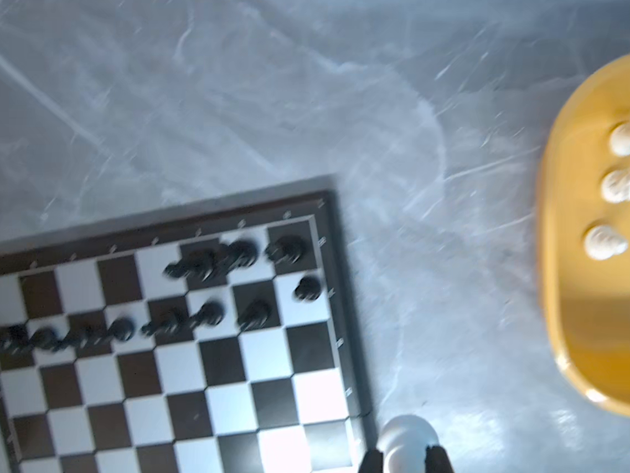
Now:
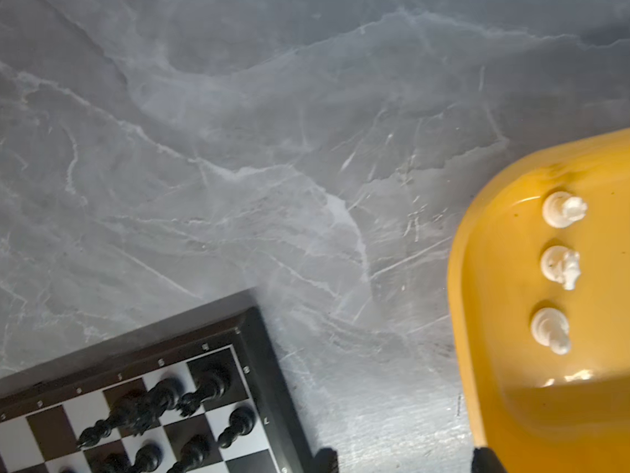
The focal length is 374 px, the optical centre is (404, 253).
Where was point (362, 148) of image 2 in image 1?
[457, 62]
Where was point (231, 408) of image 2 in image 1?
[300, 275]
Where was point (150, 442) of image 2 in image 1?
[215, 300]
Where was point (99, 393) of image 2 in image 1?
[175, 246]
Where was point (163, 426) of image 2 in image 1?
[230, 286]
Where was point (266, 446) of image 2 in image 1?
[326, 317]
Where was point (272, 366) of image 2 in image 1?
[339, 249]
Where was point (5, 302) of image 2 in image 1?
[91, 154]
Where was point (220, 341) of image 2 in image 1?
[303, 211]
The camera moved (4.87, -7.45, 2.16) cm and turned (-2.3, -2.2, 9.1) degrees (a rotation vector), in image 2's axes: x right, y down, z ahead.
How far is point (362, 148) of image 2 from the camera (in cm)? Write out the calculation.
Match in image 1: (457, 62)
Lens distortion: small, but non-square pixels can throw off triangulation
Estimated depth ≈ 21.6 cm
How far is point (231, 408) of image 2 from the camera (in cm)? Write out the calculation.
Match in image 1: (300, 275)
Lens distortion: small, but non-square pixels can throw off triangulation
Estimated depth ≈ 22.9 cm
